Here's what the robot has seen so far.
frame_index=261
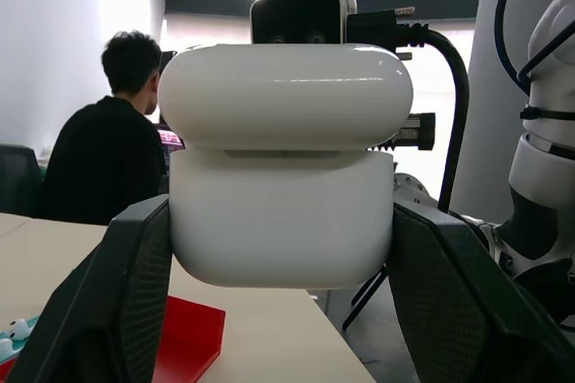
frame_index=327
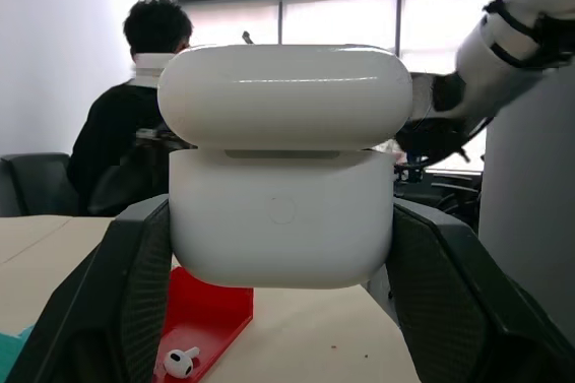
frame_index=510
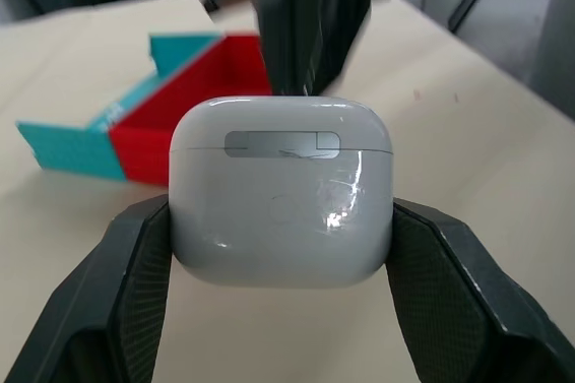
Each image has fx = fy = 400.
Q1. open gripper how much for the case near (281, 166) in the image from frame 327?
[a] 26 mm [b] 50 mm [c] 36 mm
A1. b

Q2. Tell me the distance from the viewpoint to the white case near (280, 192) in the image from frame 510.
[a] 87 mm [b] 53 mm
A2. a

